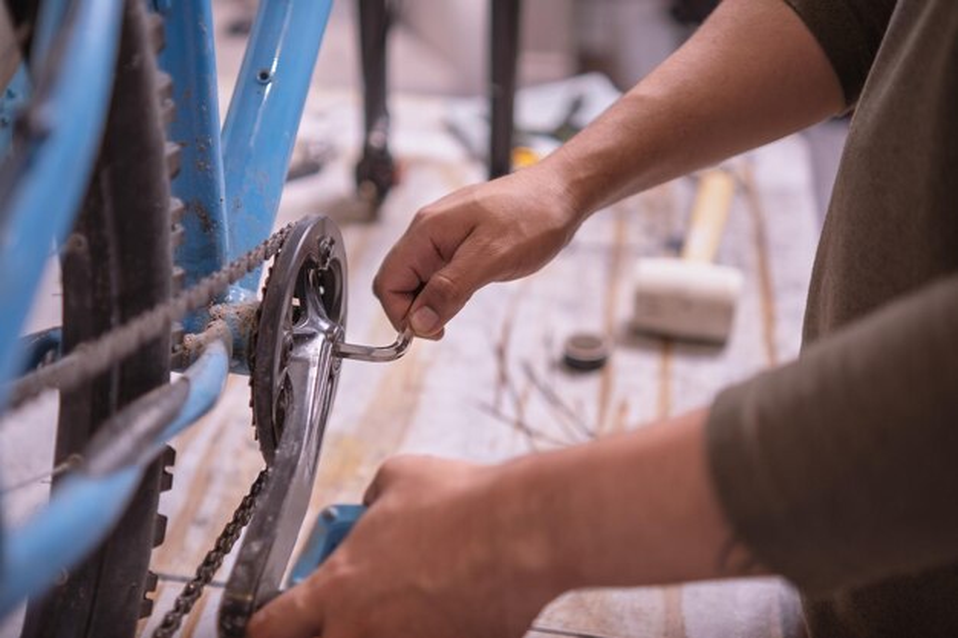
How far away does the chainring at (290, 311) sit from the point where this was shot in centimeters? Tell me briefly. Roughly 89.6 centimeters from the viewpoint.
I want to know how far the crank arm at (283, 478) is from the camera. Measure in centimeters. Tell me briefly. 81.7 centimeters, roughly.
For the log: distance between the crank arm at (283, 478) and the chainring at (290, 311) in centimeters? Tell me briefly. Looks like 11.9 centimeters.
